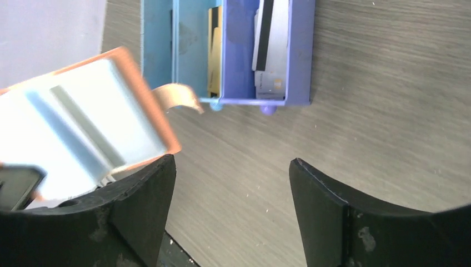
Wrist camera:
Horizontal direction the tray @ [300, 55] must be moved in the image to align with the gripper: left.
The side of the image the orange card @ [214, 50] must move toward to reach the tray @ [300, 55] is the right.
